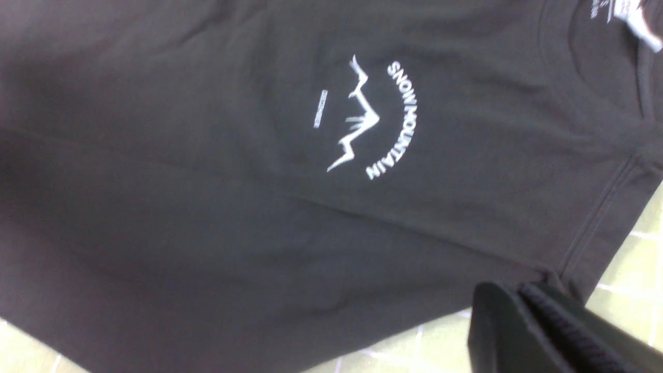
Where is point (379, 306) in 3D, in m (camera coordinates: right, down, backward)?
(0.027, 0.077, -0.324)

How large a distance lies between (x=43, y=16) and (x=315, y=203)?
282 mm

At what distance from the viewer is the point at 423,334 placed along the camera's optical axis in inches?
12.54

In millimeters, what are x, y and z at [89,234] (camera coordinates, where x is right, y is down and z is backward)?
(-186, 29, -350)

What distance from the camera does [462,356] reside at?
12.39 inches

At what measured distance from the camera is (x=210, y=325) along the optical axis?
0.329m

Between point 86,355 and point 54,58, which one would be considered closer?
point 86,355

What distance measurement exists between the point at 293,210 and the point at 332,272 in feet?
0.174

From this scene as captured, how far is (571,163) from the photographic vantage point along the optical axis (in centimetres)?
33.9

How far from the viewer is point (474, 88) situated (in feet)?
1.167

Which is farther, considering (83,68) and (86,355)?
(83,68)

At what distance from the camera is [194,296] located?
0.335 metres

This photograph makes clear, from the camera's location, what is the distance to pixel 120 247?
0.346m

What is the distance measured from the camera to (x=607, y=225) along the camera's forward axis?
328 mm

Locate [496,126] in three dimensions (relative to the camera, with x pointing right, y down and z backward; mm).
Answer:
(116, -51, -349)

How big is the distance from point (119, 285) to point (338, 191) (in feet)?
0.563

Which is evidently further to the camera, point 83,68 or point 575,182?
point 83,68

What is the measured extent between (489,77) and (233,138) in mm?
199

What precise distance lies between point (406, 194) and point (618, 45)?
7.71 inches

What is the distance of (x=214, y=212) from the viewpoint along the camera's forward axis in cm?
34.7

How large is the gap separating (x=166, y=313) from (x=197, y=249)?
0.161 ft
